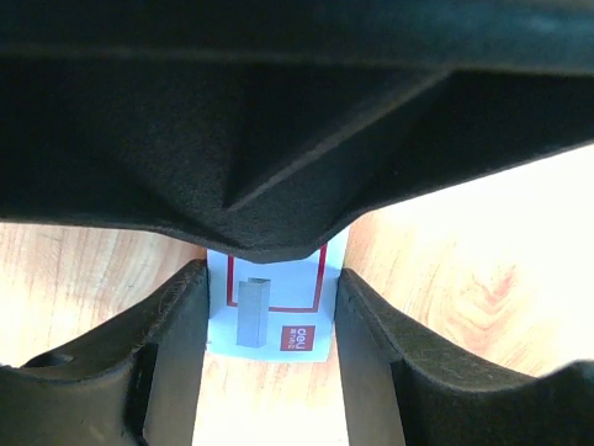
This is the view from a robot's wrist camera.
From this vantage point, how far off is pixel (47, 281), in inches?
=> Around 5.9in.
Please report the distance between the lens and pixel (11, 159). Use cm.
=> Roughly 4.4cm.
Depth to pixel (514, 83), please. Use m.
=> Somewhere near 0.049m.
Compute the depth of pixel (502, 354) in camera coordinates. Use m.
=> I'd estimate 0.171m.
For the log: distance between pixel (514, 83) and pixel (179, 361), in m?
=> About 0.080m.
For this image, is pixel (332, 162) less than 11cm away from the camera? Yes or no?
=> Yes.
